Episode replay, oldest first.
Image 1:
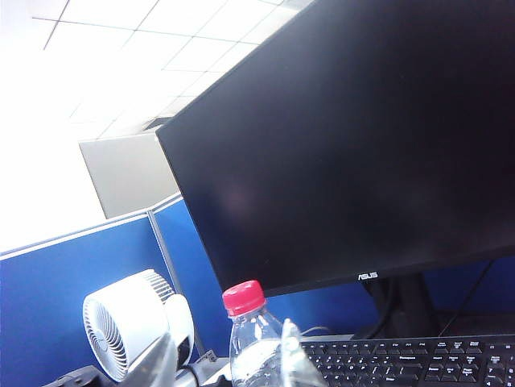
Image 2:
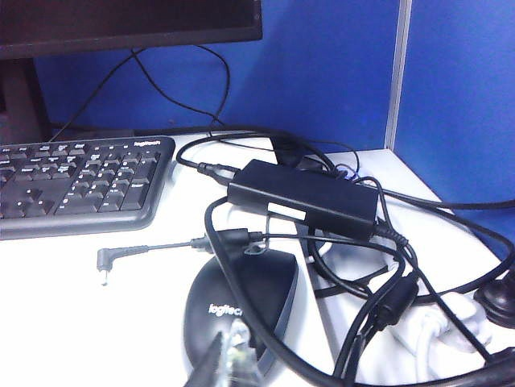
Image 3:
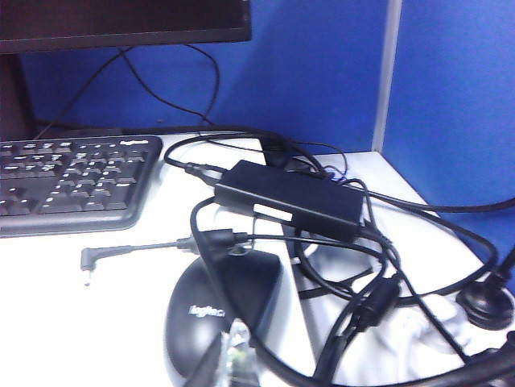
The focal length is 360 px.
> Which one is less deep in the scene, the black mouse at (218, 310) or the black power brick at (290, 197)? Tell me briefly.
It's the black mouse.
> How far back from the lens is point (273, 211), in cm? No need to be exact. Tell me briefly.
Around 32cm.
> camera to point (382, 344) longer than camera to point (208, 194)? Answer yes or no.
no
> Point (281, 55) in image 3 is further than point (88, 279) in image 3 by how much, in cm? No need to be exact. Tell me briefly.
Estimated 26cm.
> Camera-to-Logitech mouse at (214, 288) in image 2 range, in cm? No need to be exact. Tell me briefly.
I'd say 20cm.
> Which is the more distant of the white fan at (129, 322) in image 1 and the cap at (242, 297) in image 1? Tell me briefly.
I think the white fan.
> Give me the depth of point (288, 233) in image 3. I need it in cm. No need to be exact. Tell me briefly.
It's roughly 32cm from the lens.
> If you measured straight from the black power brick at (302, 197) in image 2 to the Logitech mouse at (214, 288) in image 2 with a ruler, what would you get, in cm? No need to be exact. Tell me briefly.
About 14cm, straight-line.
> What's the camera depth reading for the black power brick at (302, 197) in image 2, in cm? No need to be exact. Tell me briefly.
About 32cm.
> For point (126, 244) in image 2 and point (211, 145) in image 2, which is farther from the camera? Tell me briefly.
Farther: point (211, 145) in image 2
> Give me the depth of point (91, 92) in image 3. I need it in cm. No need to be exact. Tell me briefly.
It's 52cm away.
